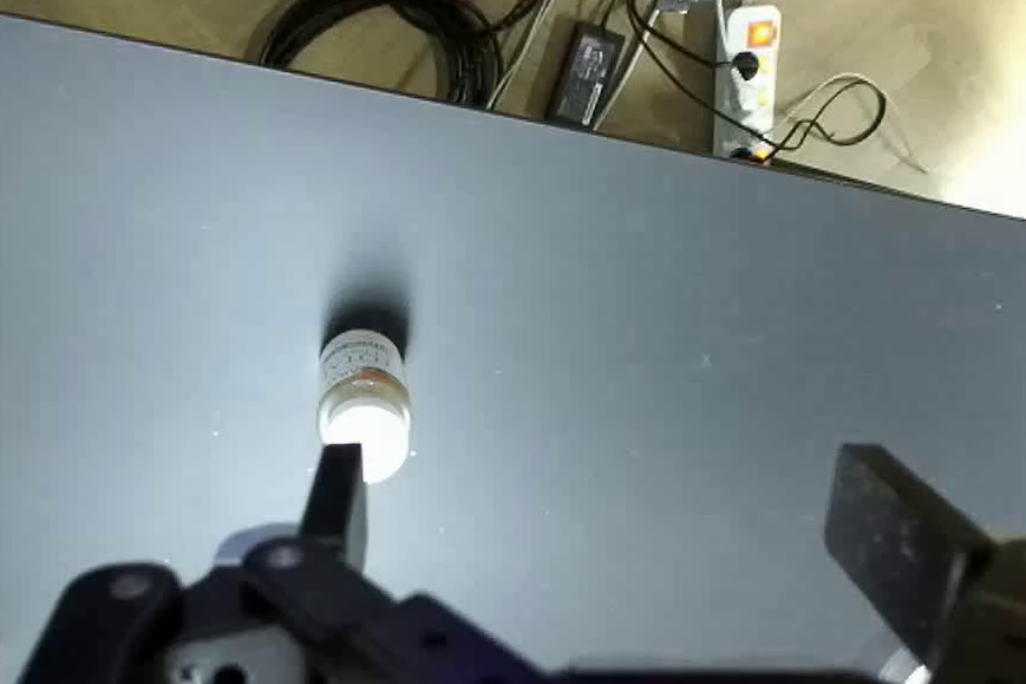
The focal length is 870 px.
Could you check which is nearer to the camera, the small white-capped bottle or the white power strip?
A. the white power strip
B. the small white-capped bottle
B
